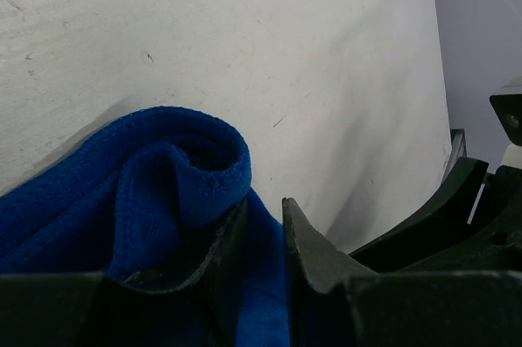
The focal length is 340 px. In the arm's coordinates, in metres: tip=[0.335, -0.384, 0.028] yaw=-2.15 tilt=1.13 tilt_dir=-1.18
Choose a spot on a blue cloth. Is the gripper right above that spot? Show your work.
Blue cloth: pixel (105, 209)
Going straight down, the gripper lands at: (264, 202)
Gap right in the picture ≈ -0.063 m
Gap up in the picture ≈ 0.004 m
Picture right, in the arm's axes = (cos(yaw), sin(yaw)) = (cos(-2.15), sin(-2.15)) = (-0.547, -0.837)
Picture up, in the arm's axes = (-sin(yaw), cos(yaw)) = (0.837, -0.547)
Move = gap right × picture right + gap up × picture up = -0.063 × (-0.547, -0.837) + 0.004 × (0.837, -0.547) = (0.038, 0.051) m
Target = tip + move = (0.335, -0.384) + (0.038, 0.051) = (0.373, -0.333) m
Distance to move = √(0.038² + 0.051²) = 0.064 m
Lined up (within 0.02 m)? 0.064 ≥ 0.02, so no
